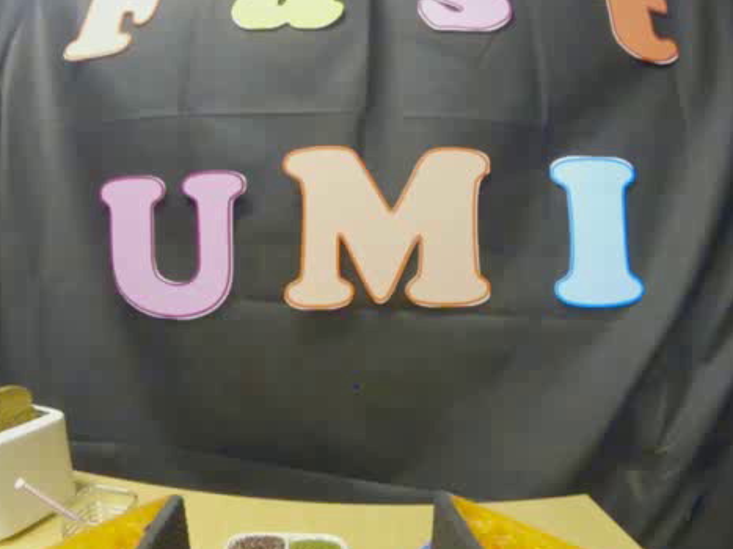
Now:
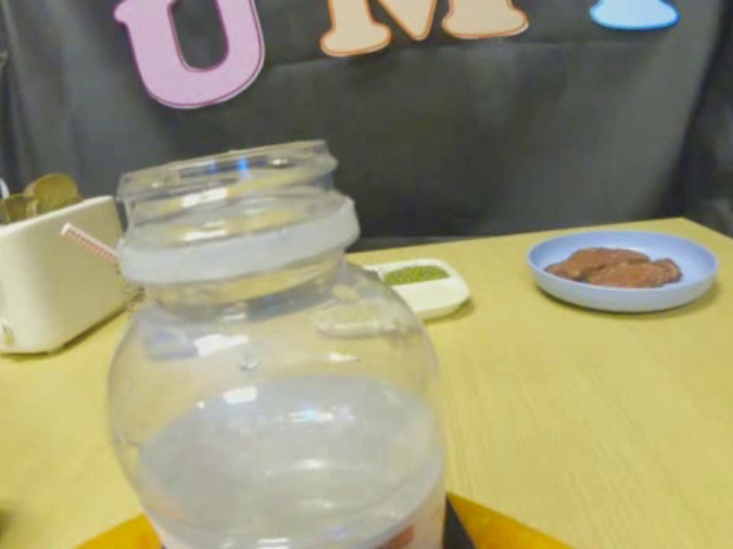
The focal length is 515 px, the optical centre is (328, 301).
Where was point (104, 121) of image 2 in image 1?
[71, 301]
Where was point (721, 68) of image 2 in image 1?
[671, 344]
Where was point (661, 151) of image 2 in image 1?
[586, 432]
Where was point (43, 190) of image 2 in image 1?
[0, 402]
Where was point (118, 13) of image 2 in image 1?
[105, 192]
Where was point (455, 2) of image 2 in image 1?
[425, 265]
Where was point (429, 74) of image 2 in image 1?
[381, 335]
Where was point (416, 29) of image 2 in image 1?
[379, 291]
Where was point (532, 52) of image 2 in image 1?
[486, 324]
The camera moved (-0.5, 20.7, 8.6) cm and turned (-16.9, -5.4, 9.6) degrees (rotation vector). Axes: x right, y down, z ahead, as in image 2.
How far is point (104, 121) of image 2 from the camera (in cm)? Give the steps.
Match in image 1: (71, 301)
Lens distortion: too large to triangulate
Depth ≈ 91.0 cm
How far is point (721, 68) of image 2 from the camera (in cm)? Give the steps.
Match in image 1: (671, 344)
Lens distortion: too large to triangulate
Depth ≈ 55.3 cm
